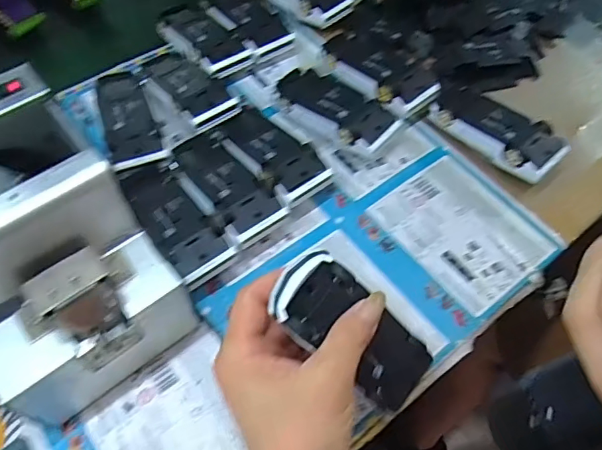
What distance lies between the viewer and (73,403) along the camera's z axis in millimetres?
357

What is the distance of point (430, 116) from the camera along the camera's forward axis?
508 millimetres

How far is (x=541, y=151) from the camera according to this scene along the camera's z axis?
1.486 ft

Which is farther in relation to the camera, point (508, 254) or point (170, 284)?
point (508, 254)

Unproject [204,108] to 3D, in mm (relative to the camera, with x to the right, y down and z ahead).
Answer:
(-91, -110, 469)

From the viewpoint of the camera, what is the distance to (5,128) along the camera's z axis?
1.080 feet

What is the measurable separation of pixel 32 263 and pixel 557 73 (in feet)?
1.825

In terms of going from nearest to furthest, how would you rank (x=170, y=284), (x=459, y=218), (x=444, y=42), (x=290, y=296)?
1. (x=290, y=296)
2. (x=170, y=284)
3. (x=459, y=218)
4. (x=444, y=42)

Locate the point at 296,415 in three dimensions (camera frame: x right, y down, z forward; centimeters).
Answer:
(-0.3, 10.0, 26.1)

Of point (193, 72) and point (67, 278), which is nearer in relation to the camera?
point (67, 278)

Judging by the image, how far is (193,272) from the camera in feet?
1.241

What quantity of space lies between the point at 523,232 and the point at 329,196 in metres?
0.178

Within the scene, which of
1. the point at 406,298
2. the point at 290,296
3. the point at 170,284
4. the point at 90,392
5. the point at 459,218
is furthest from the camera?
the point at 459,218

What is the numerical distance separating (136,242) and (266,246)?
0.124 metres

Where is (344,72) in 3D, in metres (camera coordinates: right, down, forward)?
(0.045, -0.157, 0.513)

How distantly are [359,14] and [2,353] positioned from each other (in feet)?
1.649

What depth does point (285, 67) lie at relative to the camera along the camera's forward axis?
55.5 centimetres

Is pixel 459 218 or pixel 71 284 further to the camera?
pixel 459 218

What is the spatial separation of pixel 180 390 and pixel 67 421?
0.264 feet

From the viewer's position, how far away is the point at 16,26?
0.542 metres

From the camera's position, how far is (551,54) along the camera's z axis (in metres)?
0.570

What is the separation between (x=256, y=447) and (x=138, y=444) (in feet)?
0.413

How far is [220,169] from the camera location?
436mm
